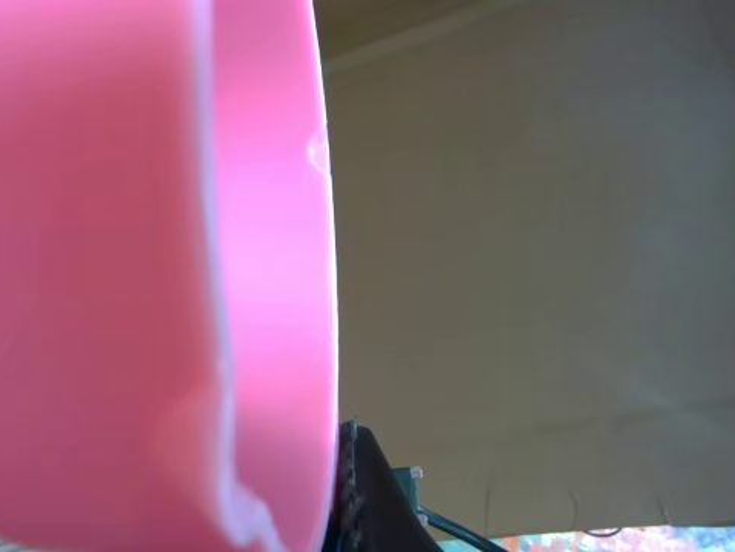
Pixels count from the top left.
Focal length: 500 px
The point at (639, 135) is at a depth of 67.8 cm.
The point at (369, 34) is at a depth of 82.5 cm.
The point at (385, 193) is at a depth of 78.7 cm.
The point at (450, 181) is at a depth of 75.5 cm.
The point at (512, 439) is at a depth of 67.4 cm.
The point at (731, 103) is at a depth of 64.8 cm.
